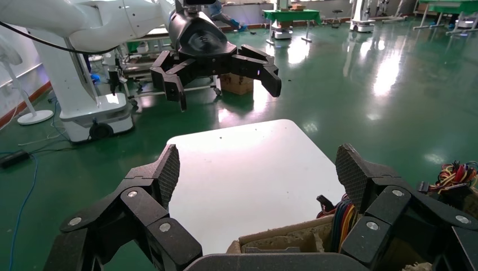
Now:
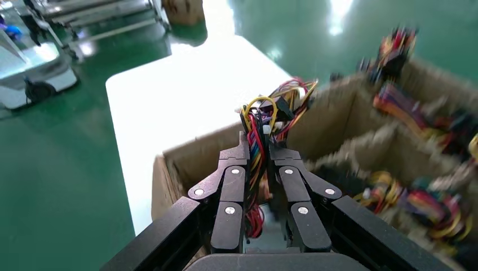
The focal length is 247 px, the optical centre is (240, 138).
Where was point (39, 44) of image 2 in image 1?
[114, 94]
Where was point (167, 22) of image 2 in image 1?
[219, 88]
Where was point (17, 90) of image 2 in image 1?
[84, 127]
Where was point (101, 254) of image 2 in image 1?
out of view
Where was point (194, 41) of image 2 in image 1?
[241, 109]
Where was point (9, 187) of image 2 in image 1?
[50, 213]
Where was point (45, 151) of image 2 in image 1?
[89, 185]
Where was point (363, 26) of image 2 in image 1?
[405, 120]
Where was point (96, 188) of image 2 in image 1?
hidden
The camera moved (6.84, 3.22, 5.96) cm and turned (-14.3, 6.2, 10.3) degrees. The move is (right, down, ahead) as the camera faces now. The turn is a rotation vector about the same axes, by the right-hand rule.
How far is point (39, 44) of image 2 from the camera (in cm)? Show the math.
Match in image 1: (114, 94)
Lens distortion: small
Without the rotation = (114, 94) rotated by (14.3, -6.2, -10.3) degrees = (55, 51)
Disparity in x = 55 − 39 = 16 px
Pixels from centre = 55 − 240 = -185 px
Depth = (focal length × move right − pixels from centre × move ahead) ÷ disparity = (247 × 6.84 − (-185) × 5.96) ÷ 16 = (1689.48 − (-1102.6)) ÷ 16 = 2792.08 ÷ 16 = 174.5 cm
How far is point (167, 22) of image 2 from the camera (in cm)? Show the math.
Match in image 1: (219, 88)
Lens distortion: small
Without the rotation = (219, 88) rotated by (14.3, -6.2, -10.3) degrees = (173, 25)
Disparity in x = 173 − 167 = 6 px, too small to triangulate
Estimated depth ≈ 266.3 cm
